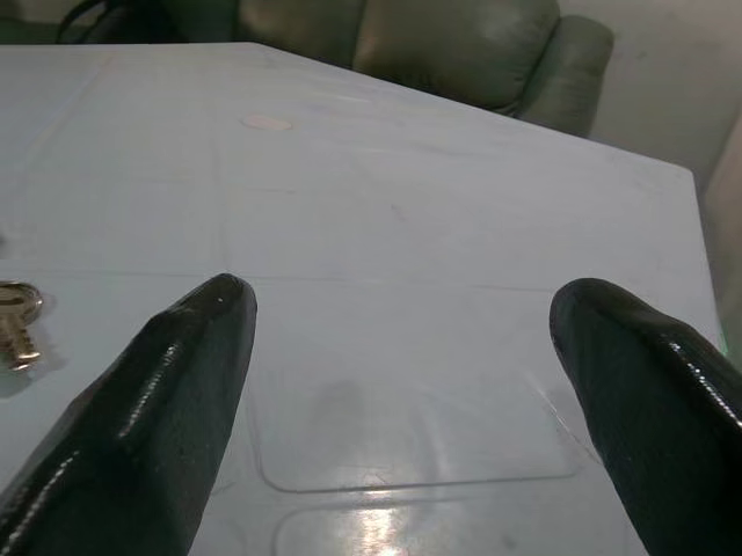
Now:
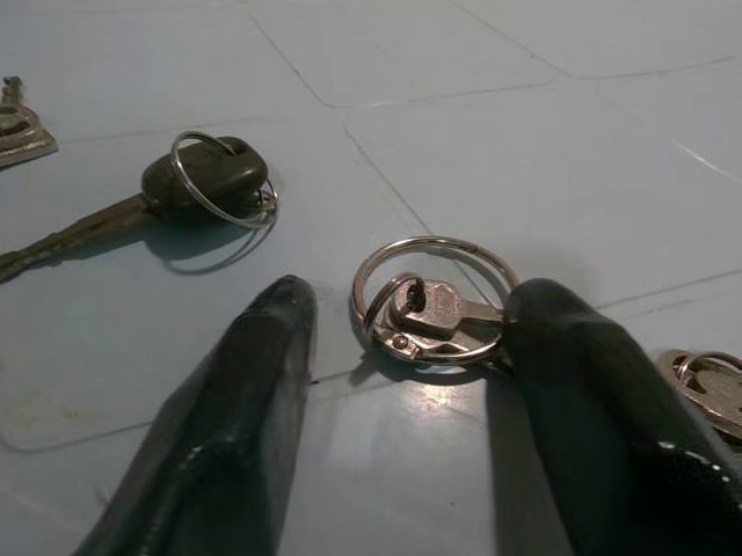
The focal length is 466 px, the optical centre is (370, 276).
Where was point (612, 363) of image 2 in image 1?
on the gripper
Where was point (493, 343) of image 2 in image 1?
out of view
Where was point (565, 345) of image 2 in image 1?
on the gripper
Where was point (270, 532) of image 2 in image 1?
on the gripper
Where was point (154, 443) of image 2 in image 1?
on the gripper
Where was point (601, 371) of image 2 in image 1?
on the gripper
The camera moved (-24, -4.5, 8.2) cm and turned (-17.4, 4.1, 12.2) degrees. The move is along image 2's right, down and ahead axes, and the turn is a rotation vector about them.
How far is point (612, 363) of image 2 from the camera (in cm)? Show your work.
In image 1: it moves with the camera, so can't triangulate
Depth ≈ 6.6 cm
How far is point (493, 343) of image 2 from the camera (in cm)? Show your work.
In image 1: out of view, so can't triangulate
Depth ≈ 10.4 cm
